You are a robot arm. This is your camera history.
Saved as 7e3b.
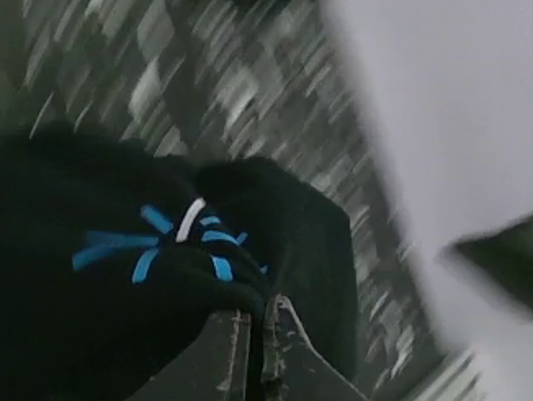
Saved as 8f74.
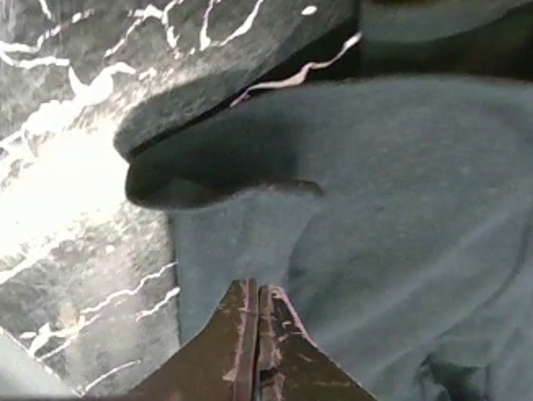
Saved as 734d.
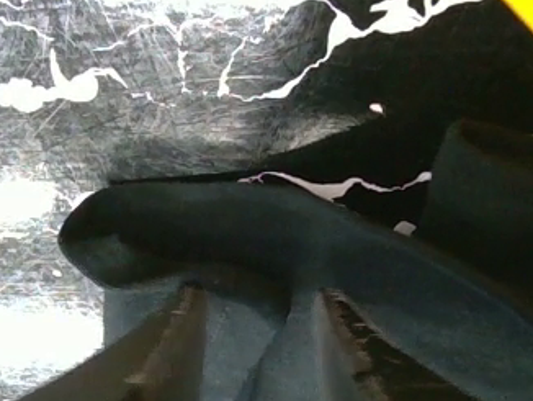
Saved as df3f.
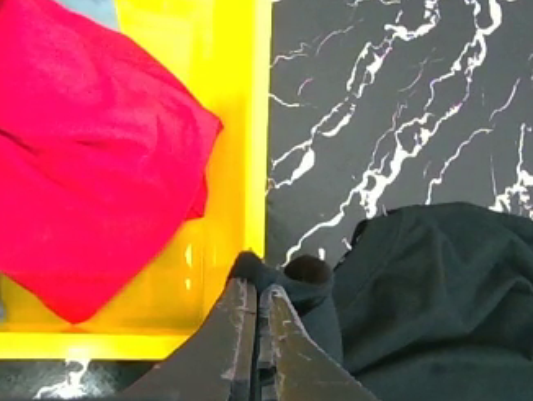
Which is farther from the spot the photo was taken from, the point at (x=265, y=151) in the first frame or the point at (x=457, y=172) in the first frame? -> point at (x=457, y=172) in the first frame
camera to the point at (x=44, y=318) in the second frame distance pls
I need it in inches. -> 9.3
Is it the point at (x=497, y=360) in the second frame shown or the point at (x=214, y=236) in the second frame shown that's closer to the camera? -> point at (x=214, y=236) in the second frame shown
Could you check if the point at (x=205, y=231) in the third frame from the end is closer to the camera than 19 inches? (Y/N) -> Y
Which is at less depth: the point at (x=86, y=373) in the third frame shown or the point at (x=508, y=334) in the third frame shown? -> point at (x=86, y=373) in the third frame shown
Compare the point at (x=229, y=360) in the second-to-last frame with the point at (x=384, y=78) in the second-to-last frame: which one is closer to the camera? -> point at (x=384, y=78) in the second-to-last frame
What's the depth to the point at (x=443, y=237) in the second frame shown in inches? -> 9.3
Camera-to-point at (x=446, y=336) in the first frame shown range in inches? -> 32.3
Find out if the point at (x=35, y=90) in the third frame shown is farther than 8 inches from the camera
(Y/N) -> N
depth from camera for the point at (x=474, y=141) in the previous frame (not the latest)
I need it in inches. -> 4.9
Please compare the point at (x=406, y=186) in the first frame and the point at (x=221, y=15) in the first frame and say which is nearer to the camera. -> point at (x=221, y=15) in the first frame
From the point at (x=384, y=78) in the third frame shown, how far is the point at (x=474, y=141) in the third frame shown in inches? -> 0.9
